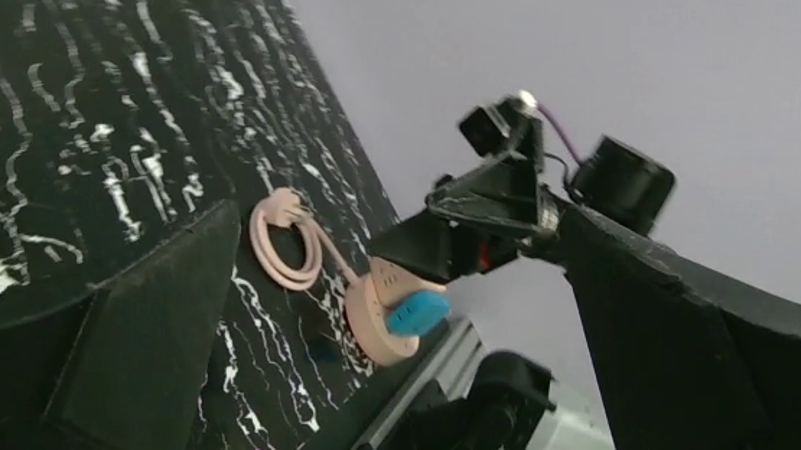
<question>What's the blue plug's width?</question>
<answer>65 millimetres.</answer>
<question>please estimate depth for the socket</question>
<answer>587 millimetres.</answer>
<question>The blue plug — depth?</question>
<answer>590 millimetres.</answer>
